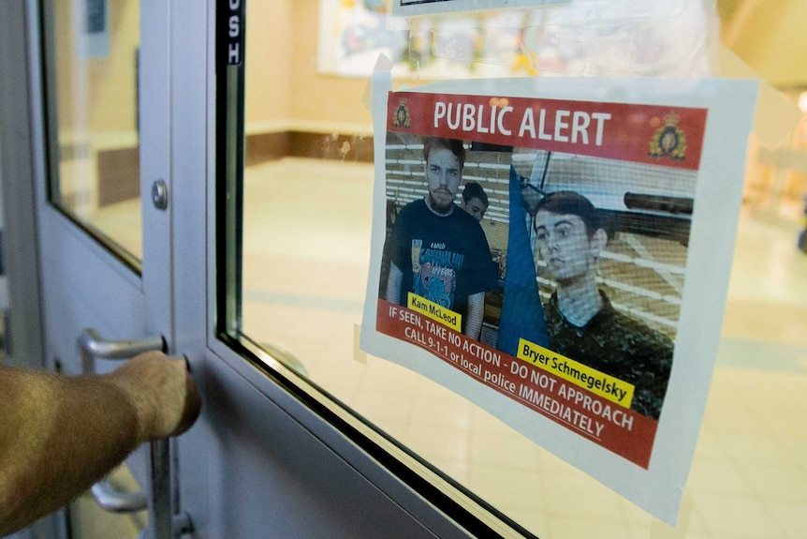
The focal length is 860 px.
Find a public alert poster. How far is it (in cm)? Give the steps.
Position in the image: (563, 260)
Edge pixels: (476, 80), (675, 518)
Apparent size = √((675 - 476)² + (518 - 80)²) = 481 px
Actual size ≈ 26.5 cm
Distance from the camera = focal length · actual size / apparent size = 860 · 26.5 / 481 = 47.4 cm
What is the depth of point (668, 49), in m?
0.43
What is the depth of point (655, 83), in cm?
43.1
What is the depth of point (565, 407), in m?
0.49
